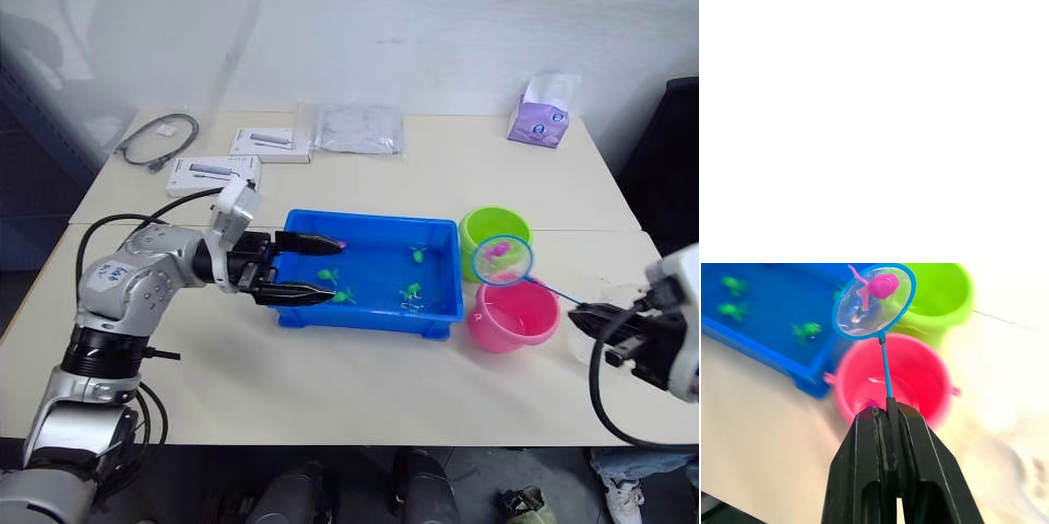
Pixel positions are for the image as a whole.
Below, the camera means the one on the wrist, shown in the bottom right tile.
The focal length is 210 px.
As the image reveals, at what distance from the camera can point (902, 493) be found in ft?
0.199

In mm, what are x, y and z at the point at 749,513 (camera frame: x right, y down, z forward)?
(-151, 146, 253)

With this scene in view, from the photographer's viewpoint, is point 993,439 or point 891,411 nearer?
point 891,411

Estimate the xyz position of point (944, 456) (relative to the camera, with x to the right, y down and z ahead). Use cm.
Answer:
(2.0, 1.9, 6.1)

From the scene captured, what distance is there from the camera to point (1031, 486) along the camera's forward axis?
0.269 metres

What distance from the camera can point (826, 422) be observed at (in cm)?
29.1

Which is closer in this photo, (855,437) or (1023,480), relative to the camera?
(855,437)

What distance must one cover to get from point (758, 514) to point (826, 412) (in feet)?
0.477

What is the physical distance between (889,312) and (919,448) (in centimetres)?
13.2

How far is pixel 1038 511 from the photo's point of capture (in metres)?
0.256

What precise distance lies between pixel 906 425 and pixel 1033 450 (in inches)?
12.07

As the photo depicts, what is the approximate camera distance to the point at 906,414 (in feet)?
0.245

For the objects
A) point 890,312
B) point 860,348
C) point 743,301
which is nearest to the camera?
point 890,312

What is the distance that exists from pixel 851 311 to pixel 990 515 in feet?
0.918

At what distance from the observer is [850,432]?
0.070 m

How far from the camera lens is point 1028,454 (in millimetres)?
284

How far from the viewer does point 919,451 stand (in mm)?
61
